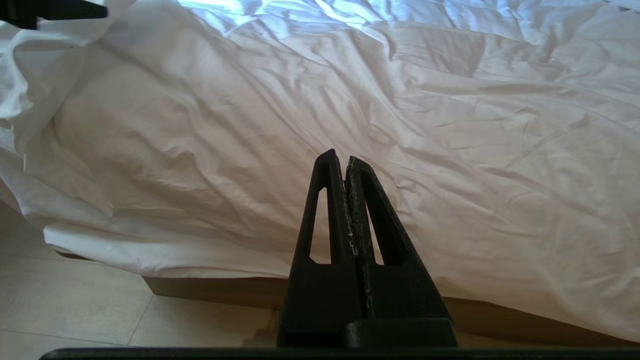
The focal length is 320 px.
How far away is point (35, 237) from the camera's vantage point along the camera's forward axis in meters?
0.978

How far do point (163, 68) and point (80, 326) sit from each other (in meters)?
0.725

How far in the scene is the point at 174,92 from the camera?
0.420m

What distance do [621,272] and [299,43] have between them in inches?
21.62

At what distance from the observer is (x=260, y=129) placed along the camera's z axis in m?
0.386

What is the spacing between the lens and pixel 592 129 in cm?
40.4

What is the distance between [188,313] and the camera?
809mm

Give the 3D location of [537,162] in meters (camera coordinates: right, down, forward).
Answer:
(0.262, -0.026, 0.393)

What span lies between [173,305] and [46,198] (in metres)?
0.406

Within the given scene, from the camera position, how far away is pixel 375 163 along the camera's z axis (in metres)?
0.399

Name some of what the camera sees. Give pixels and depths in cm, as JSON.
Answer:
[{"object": "bed", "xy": [209, 290], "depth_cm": 76.7}]

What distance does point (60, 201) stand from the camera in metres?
0.543

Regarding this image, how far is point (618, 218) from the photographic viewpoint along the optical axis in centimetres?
38.7

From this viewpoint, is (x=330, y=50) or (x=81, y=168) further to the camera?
(x=330, y=50)

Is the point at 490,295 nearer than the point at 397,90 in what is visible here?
Yes

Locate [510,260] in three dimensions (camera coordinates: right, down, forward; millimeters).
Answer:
(221, 90, 380)

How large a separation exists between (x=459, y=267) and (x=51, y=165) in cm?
53.2

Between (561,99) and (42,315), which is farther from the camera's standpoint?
(42,315)
